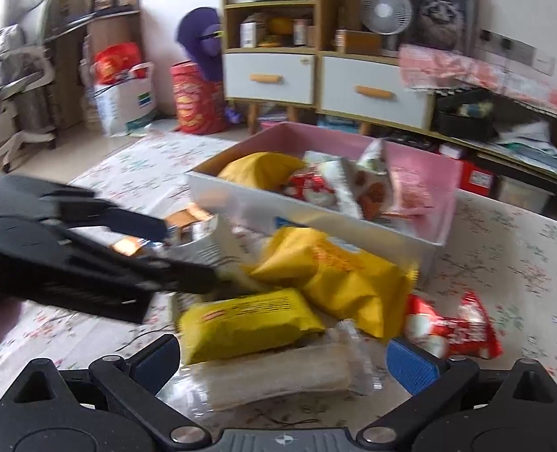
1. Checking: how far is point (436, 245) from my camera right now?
0.21 m
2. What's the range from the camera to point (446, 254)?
0.28 m
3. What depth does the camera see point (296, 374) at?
0.16 m
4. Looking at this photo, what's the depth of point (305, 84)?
1.06 m
